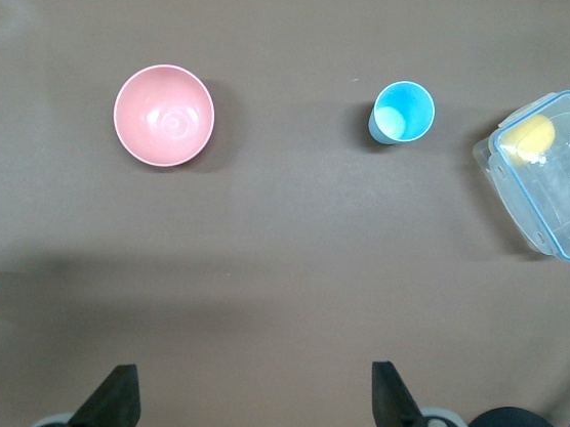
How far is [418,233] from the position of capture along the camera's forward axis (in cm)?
58.4

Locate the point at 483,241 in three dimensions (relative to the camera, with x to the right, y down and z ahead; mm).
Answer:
(293, 41, 584)

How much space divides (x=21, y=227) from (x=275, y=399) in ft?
1.496

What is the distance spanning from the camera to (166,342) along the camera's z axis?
22.94 inches

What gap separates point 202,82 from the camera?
579 mm

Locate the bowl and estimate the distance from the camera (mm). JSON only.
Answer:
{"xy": [163, 115], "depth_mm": 569}

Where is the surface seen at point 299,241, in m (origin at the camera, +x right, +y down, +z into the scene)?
(0.022, 0.041, 0.582)

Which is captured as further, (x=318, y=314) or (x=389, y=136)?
(x=318, y=314)

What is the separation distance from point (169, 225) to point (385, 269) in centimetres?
32.5

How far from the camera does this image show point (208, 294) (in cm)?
58.2

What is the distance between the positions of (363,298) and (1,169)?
1.859 ft

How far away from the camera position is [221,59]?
57.9cm

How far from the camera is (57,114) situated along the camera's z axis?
0.579 m

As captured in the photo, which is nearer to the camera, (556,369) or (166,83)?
(166,83)

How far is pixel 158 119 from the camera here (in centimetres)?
56.8

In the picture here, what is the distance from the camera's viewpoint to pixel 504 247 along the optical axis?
1.918 feet

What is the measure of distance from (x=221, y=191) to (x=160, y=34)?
0.806ft
